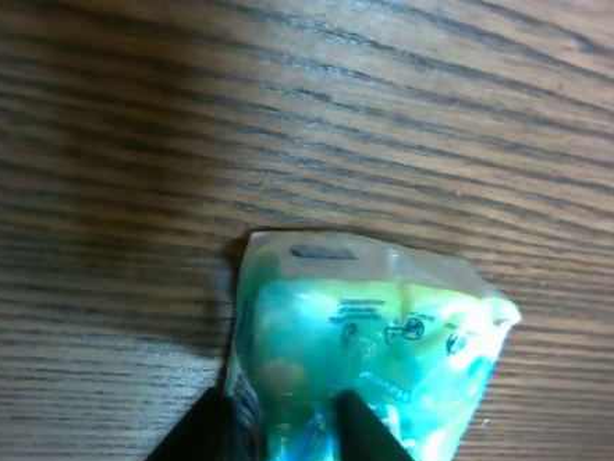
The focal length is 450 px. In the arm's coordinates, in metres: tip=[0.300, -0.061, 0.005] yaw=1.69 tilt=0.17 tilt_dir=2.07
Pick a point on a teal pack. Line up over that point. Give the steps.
Teal pack: pixel (372, 318)
Where the gripper would land: (278, 411)
Offset right in the picture ≈ 0.016 m
Offset up in the picture ≈ 0.025 m
Picture right, in the arm's axes = (cos(yaw), sin(yaw)) = (cos(1.69), sin(1.69)) = (-0.119, 0.993)
Picture up, in the arm's axes = (-sin(yaw), cos(yaw)) = (-0.993, -0.119)
Move = offset right * picture right + offset up * picture up = 0.016 * (-0.119, 0.993) + 0.025 * (-0.993, -0.119) = (-0.027, 0.013) m
Goal = tip + move = (0.300, -0.061) + (-0.027, 0.013) = (0.273, -0.048) m
Length of the move = sqrt((-0.027)^2 + 0.013^2) = 0.030 m
Lined up already (within 0.02 m)? 0.030 >= 0.02, so no
